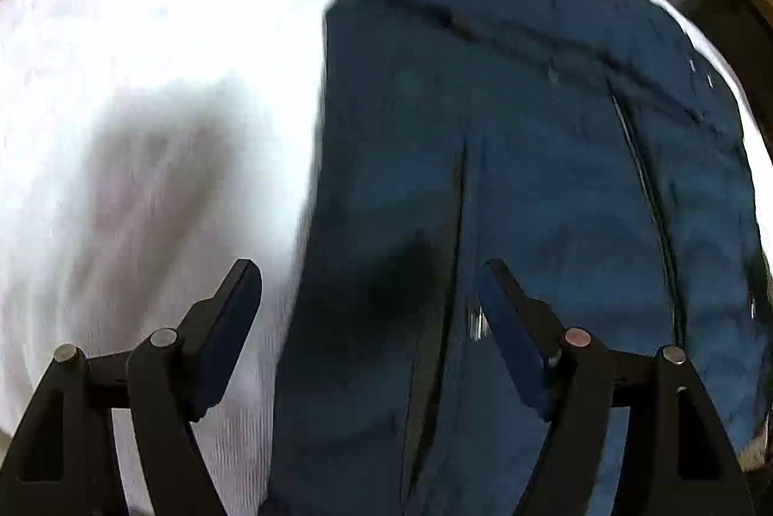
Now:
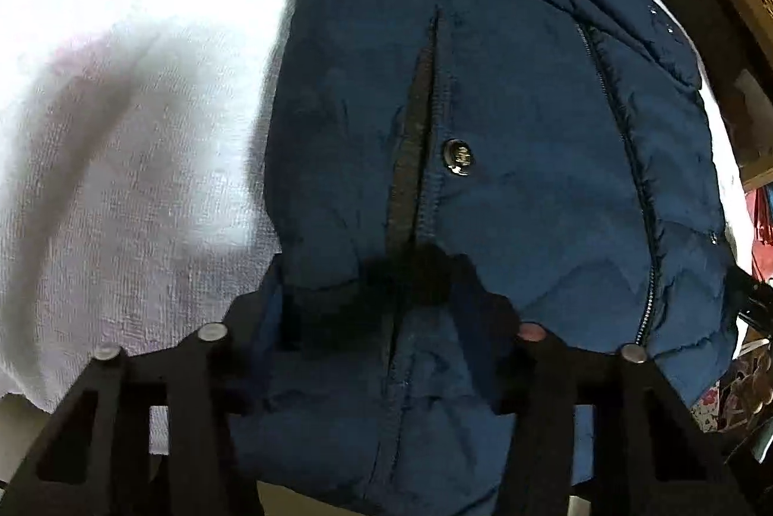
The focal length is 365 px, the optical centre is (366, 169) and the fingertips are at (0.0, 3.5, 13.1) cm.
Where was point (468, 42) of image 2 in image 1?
[497, 173]
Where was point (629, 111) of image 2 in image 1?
[667, 200]
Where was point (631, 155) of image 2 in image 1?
[666, 249]
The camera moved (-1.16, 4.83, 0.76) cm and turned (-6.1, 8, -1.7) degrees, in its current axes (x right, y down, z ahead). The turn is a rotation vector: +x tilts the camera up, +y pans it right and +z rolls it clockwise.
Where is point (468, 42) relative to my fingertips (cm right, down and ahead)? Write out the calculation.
In image 1: (497, 173)
Lens distortion: too large to triangulate
Depth ≈ 19.0 cm
Right of the camera ≈ 5.7 cm
Down from the camera ≈ -7.1 cm
Offset = (right, down, depth) - fingertips = (5.7, -7.1, 19.0) - (0.0, 3.5, 13.1) = (5.7, -10.6, 5.9) cm
Between the fingers? no
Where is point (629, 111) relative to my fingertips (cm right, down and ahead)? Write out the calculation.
In image 1: (667, 200)
Lens distortion: too large to triangulate
Depth ≈ 22.2 cm
Right of the camera ≈ 20.0 cm
Down from the camera ≈ -4.4 cm
Offset = (right, down, depth) - fingertips = (20.0, -4.4, 22.2) - (0.0, 3.5, 13.1) = (20.0, -7.9, 9.1) cm
Between the fingers? no
